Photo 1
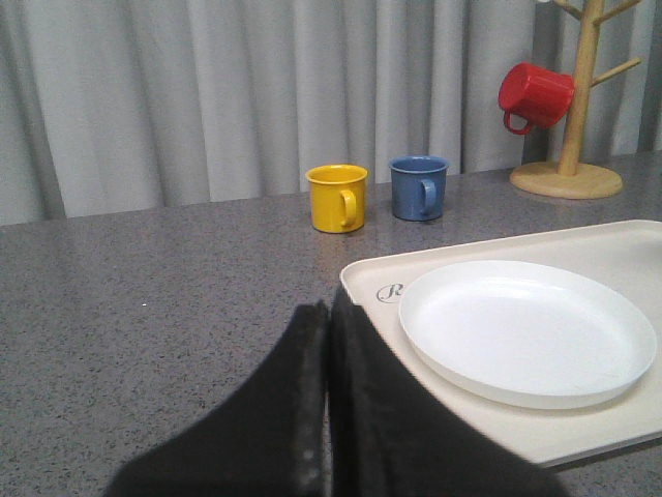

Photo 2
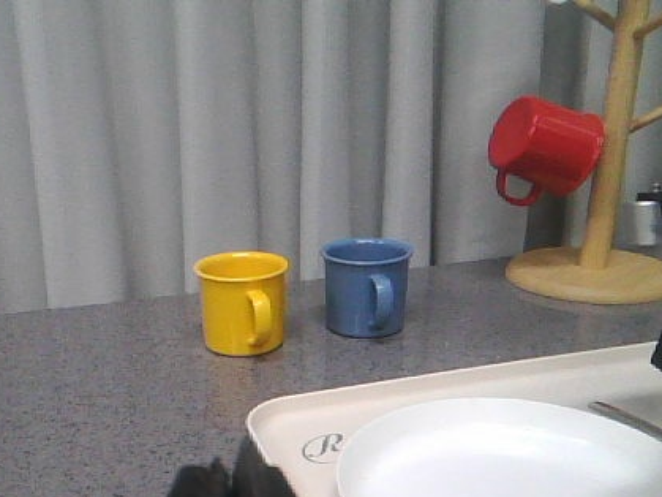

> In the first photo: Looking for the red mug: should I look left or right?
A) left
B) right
B
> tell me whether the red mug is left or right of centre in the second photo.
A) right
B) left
A
